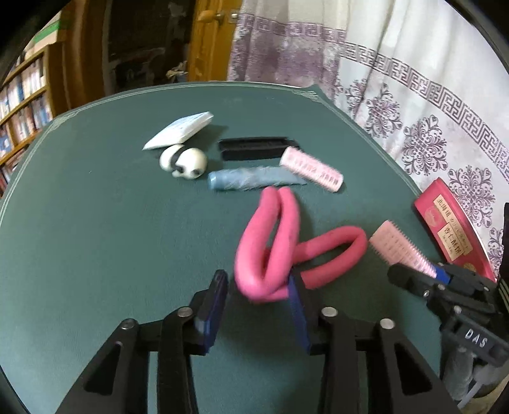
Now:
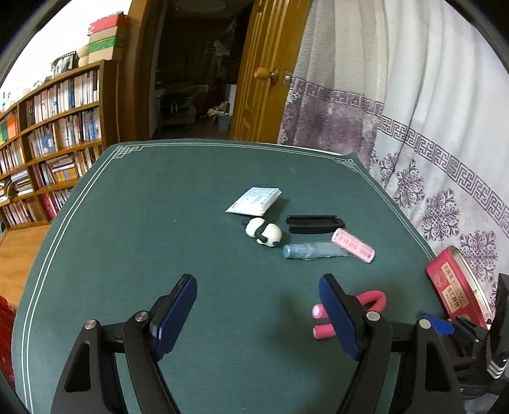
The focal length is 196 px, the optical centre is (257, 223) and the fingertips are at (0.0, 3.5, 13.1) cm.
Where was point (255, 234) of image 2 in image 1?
[170, 165]
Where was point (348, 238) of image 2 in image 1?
[302, 158]
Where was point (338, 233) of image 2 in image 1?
[287, 152]
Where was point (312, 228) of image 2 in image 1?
[253, 151]
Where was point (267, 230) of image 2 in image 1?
[184, 156]
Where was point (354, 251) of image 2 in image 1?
[313, 175]
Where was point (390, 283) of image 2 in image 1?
[369, 220]
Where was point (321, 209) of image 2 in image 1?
[268, 134]
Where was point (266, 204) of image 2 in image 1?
[187, 129]
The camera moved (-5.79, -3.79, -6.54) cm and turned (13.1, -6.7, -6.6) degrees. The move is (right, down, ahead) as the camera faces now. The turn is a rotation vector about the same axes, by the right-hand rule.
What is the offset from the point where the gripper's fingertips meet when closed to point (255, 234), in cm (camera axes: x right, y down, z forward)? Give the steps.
In image 1: (170, 165)
Lens distortion: too large to triangulate
Estimated depth ≈ 25.8 cm
Right of the camera = (x − centre x) × depth / focal length = (255 − 257) × 25.8 / 196 = -0.3 cm
Down from the camera = (y − centre y) × depth / focal length = (234 − 223) × 25.8 / 196 = 1.4 cm
From the fingertips = (right, down, depth) − fingertips = (-0.3, 1.4, 25.8) − (0.0, 3.5, 13.1) = (-0.3, -2.1, 12.7) cm
Between the fingers? no
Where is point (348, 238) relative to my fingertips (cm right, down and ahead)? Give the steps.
In image 1: (302, 158)
Lens distortion: too large to triangulate
Estimated depth ≈ 26.4 cm
Right of the camera ≈ 13.4 cm
Down from the camera ≈ 2.2 cm
From the fingertips = (right, down, depth) − fingertips = (13.4, 2.2, 26.4) − (0.0, 3.5, 13.1) = (13.4, -1.3, 13.3) cm
Between the fingers? no
